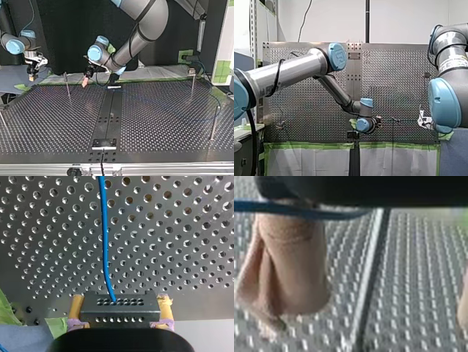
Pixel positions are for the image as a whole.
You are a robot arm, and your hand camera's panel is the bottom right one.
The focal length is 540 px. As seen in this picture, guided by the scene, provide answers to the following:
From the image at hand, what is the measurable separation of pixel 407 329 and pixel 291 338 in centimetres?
8.2

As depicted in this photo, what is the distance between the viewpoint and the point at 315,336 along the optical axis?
325mm

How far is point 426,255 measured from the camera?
516 millimetres

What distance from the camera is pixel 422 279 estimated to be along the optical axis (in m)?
0.46

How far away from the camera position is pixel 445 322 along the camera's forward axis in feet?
1.25

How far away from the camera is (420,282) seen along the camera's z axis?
1.459 ft

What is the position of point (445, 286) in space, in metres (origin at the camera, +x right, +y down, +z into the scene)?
(0.079, 0.019, 0.451)

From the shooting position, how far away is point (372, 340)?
0.33 metres

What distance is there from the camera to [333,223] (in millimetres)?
553

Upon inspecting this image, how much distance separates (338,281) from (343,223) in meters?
0.16

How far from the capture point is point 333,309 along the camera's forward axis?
14.39 inches

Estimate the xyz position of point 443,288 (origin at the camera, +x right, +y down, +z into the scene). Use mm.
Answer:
(76, 20, 444)

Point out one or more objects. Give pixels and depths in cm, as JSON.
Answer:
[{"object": "post", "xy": [368, 275], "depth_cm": 30.2}]
